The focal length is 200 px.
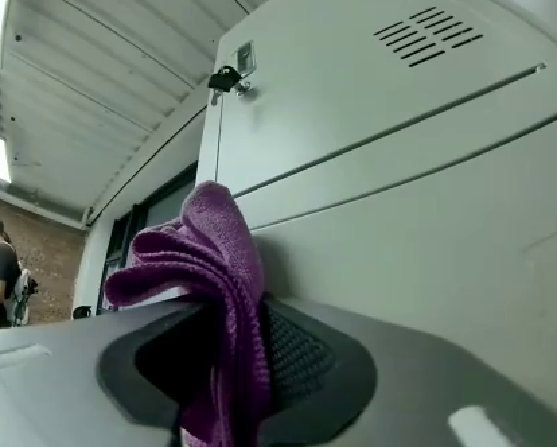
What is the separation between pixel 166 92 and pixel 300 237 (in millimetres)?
1978

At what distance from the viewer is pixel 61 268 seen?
2.65 m

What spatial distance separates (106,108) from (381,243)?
2377 millimetres

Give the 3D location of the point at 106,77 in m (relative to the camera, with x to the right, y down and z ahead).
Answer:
(-1.431, -1.223, 1.064)

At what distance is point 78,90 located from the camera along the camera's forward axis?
41.75 inches

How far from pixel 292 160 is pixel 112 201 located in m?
3.44

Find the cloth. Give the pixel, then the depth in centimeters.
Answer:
(244,341), 9.2 centimeters

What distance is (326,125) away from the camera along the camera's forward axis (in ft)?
0.43

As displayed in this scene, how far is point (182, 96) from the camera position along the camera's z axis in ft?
4.79

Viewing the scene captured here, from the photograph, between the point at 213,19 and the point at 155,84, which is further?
the point at 155,84

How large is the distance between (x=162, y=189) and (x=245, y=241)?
2.62 m

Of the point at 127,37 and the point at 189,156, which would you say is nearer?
the point at 127,37

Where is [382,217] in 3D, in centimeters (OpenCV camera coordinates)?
(5.3, -0.2, 10.1)

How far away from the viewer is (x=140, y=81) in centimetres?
121.0

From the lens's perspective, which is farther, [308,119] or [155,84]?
[155,84]

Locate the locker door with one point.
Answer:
(489,217)

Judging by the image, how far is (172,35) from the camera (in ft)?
3.12

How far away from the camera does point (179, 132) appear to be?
5.147 ft

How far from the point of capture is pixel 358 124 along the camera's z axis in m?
0.12
